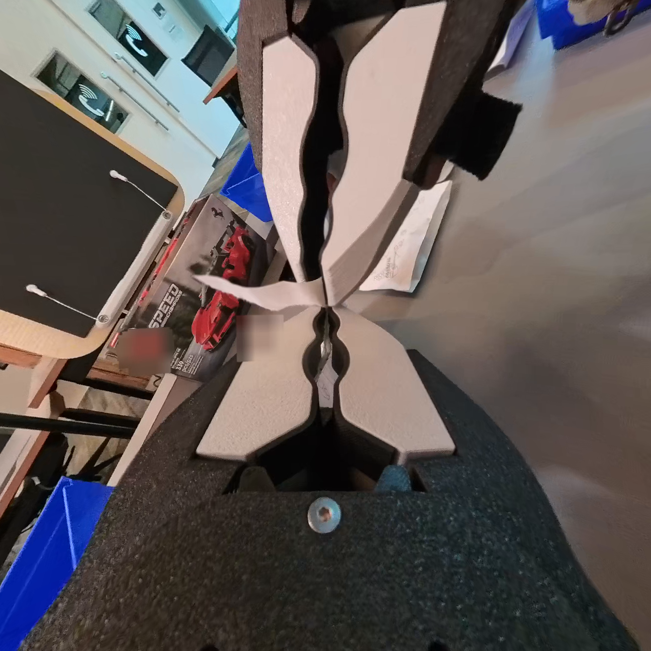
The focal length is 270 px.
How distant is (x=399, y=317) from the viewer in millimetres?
279

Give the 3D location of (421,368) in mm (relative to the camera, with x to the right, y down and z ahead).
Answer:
(31, 14, 88)

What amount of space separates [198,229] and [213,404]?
391mm

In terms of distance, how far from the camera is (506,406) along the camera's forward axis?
7.57 inches

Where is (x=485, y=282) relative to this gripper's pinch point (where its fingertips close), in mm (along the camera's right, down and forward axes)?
(140, -29, 94)

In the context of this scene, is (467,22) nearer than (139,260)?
Yes

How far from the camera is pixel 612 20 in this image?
0.764 ft

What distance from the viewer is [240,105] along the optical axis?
2.321 meters

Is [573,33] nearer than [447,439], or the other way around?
[447,439]

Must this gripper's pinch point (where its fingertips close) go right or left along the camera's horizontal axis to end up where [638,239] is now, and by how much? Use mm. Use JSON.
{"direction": "right", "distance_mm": 214}

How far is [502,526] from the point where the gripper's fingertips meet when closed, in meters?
0.109

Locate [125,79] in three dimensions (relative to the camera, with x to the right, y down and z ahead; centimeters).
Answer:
(-267.4, -328.5, 364.7)

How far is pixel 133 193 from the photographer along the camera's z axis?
1.434 ft

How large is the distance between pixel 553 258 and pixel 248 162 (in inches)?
22.19

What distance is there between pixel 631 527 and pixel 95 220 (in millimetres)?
628

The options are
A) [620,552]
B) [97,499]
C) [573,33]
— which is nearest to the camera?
[620,552]

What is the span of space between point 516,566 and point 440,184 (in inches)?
13.41

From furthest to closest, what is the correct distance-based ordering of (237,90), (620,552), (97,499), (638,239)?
(237,90)
(97,499)
(638,239)
(620,552)

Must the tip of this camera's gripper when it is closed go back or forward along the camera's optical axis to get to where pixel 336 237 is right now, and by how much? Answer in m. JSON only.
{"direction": "back", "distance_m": 0.044}

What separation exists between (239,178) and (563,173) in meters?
0.525

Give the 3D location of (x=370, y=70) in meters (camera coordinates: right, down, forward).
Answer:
(0.013, -0.076, 0.082)

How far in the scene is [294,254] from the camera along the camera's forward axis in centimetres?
11.1

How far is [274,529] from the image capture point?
0.157 ft

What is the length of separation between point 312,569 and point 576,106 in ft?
1.318

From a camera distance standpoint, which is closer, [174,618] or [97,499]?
[174,618]

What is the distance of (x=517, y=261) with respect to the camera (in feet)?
0.753

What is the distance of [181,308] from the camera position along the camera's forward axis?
0.394 metres
